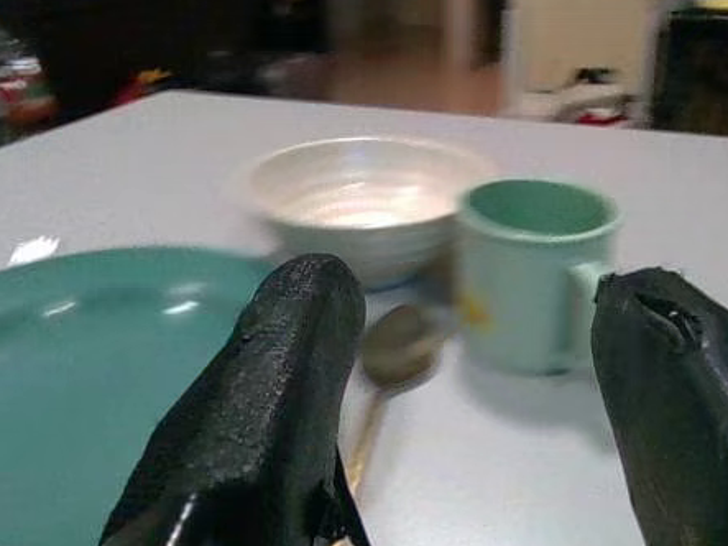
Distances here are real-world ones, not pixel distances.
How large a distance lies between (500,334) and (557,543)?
106mm

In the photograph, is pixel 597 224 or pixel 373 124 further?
pixel 373 124

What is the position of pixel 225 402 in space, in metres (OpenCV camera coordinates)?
(-0.013, 0.012, 0.066)

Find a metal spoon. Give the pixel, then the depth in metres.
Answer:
[391,342], 0.352 metres

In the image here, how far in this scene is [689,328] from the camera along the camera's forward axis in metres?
0.072

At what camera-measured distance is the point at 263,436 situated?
0.207ft

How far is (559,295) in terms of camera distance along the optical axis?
30.8cm

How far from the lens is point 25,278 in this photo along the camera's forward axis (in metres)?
0.377

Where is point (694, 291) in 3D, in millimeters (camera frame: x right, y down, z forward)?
(40, 2, 77)

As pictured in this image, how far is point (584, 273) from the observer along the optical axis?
30.0cm

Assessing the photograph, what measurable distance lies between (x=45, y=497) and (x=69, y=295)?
13.4cm

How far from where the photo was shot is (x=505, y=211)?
0.366 m

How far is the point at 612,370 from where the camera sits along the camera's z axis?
0.288 ft

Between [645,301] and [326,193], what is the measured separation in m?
0.395

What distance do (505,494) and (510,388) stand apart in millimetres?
66

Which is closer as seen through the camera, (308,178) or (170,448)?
(170,448)

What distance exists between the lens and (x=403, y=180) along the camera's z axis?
0.474 meters

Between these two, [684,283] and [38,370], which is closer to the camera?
[684,283]
